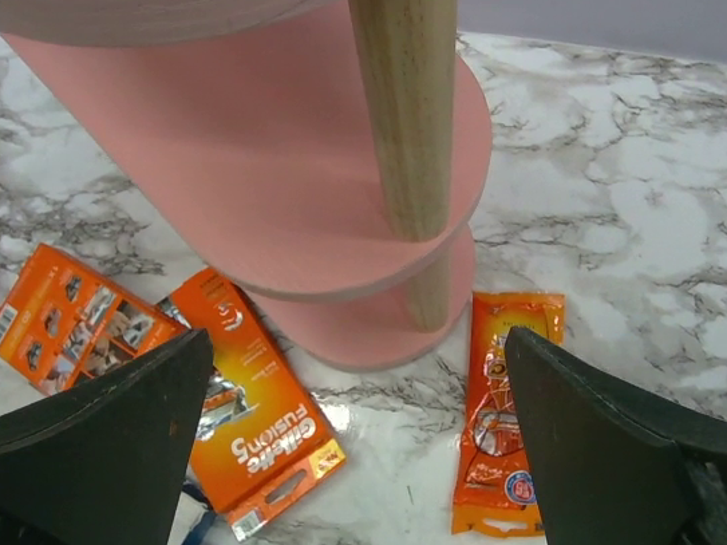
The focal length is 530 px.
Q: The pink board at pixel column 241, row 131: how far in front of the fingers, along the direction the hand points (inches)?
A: Around 6.4in.
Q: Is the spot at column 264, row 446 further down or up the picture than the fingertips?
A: Down.
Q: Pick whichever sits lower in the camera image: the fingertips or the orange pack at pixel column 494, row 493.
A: The orange pack at pixel column 494, row 493.
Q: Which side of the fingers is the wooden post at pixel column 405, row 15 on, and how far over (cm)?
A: 1.4cm to the right.
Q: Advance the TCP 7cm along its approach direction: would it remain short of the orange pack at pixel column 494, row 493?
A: No.
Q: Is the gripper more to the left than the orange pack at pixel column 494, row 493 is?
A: Yes.
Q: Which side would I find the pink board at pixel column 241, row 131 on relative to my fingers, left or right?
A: Left.
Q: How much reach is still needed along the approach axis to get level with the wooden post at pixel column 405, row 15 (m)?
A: Around 0.057m.
